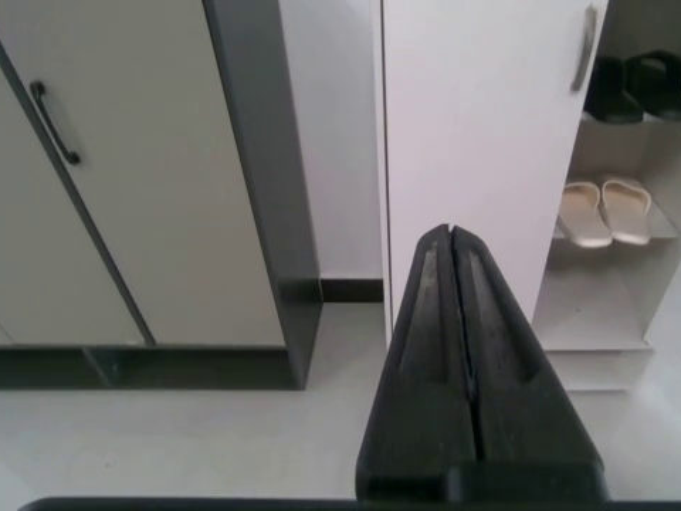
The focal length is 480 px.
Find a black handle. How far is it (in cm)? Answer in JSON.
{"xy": [37, 87], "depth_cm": 56.0}
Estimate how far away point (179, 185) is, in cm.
64.3
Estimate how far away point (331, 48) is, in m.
0.79
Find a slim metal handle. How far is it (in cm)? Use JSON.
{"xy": [589, 36], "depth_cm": 51.7}
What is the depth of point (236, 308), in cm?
79.8
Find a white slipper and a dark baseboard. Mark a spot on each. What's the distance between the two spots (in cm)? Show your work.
White slipper: at (627, 198), depth ≈ 83.3 cm
Dark baseboard: at (344, 290), depth ≈ 113.0 cm
Gap in the image plane ≈ 57.1 cm
Depth gap = 113.0 − 83.3 = 29.7 cm
Straight-line distance = √(gap in the image plane² + depth gap²) = √(57.1² + 29.7²) = 64.4 cm
